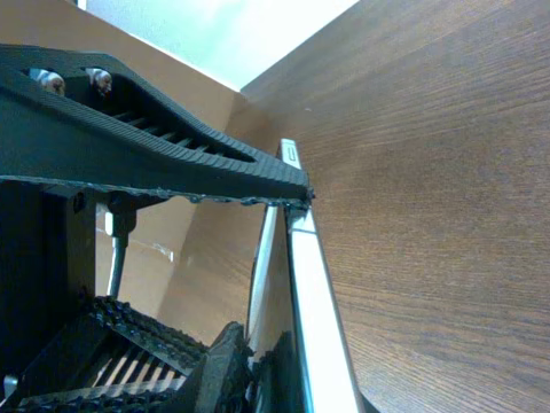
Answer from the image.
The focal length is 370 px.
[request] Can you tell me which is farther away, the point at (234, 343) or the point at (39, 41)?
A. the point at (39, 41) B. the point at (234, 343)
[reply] A
